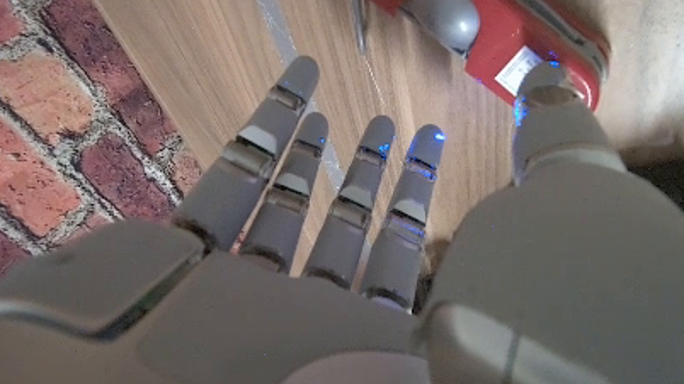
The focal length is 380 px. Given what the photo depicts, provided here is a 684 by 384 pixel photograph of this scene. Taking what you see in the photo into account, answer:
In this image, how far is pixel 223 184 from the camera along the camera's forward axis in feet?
0.335

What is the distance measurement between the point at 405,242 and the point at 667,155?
0.125 meters

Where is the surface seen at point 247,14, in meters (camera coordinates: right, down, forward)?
(-0.062, -0.109, 0.253)

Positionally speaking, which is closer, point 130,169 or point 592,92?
point 592,92

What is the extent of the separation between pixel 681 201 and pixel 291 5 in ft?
0.688

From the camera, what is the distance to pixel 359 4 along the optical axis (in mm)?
193

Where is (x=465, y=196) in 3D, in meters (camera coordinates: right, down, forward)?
(0.081, 0.002, 0.244)

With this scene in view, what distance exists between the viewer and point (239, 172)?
107 millimetres

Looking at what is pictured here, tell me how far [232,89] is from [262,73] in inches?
2.17

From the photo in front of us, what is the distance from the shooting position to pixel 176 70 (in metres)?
0.369

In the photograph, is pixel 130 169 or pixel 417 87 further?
pixel 130 169

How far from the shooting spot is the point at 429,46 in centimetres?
18.7

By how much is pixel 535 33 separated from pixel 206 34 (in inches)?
9.76

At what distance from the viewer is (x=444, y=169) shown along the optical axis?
23.8 centimetres

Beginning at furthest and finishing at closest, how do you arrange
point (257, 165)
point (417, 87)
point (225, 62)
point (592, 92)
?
1. point (225, 62)
2. point (417, 87)
3. point (592, 92)
4. point (257, 165)

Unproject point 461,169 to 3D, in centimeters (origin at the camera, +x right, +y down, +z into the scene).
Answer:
(7.4, -1.3, 22.9)

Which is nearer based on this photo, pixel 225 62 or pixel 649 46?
pixel 649 46

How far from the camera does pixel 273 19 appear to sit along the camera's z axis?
24.0 cm

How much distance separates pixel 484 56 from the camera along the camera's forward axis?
0.143m

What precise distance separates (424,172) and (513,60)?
5.0cm

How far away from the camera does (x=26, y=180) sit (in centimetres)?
38.9

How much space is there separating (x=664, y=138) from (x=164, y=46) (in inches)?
14.56

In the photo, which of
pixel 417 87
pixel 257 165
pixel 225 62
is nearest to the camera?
pixel 257 165
